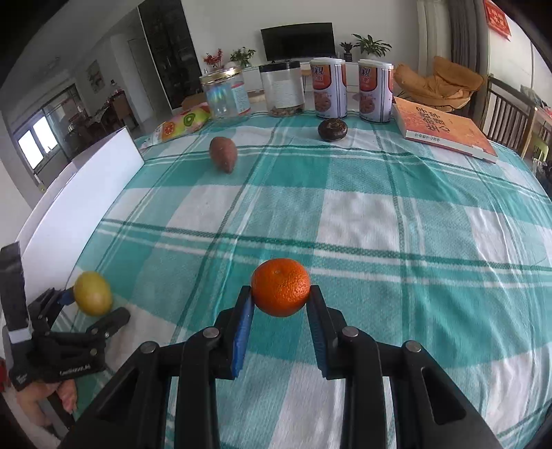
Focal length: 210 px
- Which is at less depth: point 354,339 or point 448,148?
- Point 354,339.
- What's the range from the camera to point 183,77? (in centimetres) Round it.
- 226 centimeters.
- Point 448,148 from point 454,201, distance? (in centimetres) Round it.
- 15 centimeters.
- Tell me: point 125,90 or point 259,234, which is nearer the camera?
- Point 259,234.
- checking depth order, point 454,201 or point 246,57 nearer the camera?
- Point 454,201.
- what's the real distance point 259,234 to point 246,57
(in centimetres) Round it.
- 298 centimeters.
